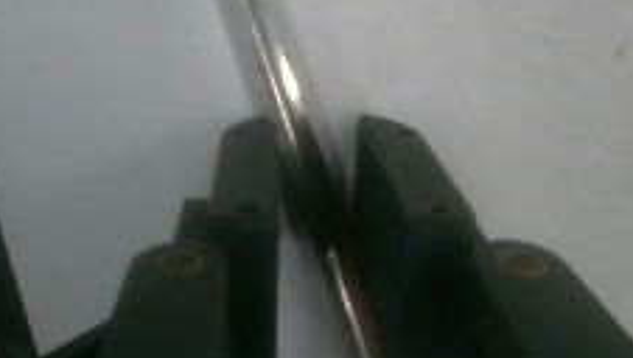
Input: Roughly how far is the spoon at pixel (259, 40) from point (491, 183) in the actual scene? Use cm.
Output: 5.0cm.
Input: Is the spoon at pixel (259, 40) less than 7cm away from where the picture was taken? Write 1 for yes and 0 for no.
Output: 0
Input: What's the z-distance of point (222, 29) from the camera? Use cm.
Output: 10.4cm.
